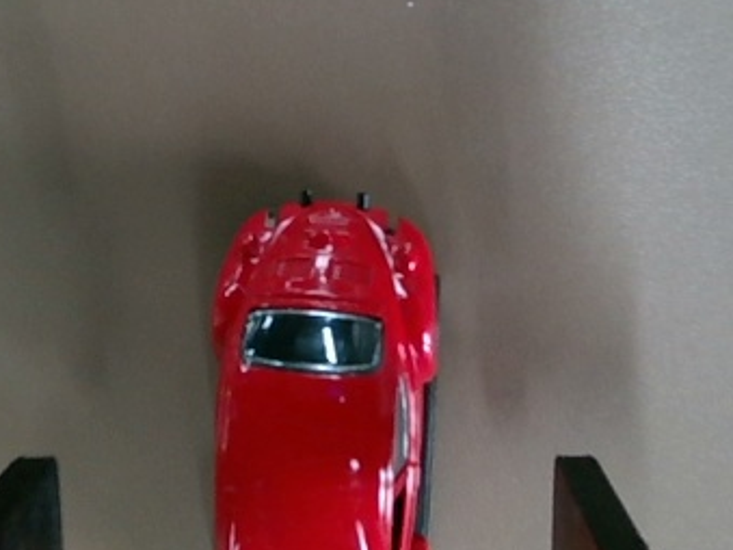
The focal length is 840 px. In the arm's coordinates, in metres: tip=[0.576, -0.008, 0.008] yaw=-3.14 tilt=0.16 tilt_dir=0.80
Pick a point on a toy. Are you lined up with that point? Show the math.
Toy: at (323, 332)
Spot straight below the gripper: (308, 473)
Error right in the image ≈ 0.007 m
Error up in the image ≈ 0.038 m
Image right, in the arm's axes = (cos(yaw), sin(yaw)) = (cos(-3.14), sin(-3.14)) = (-1.000, -0.002)
Image up, in the arm's axes = (-sin(yaw), cos(yaw)) = (0.002, -1.000)
Move = error right × image right + error up × image up = 0.007 × (-1.000, -0.002) + 0.038 × (0.002, -1.000) = (-0.007, -0.038) m
Goal = tip + move = (0.576, -0.008) + (-0.007, -0.038) = (0.569, -0.046) m
Length of the move = √((-0.007)² + (-0.038)²) = 0.039 m
Lined up (within 0.02 m)? 0.039 ≥ 0.02, so no
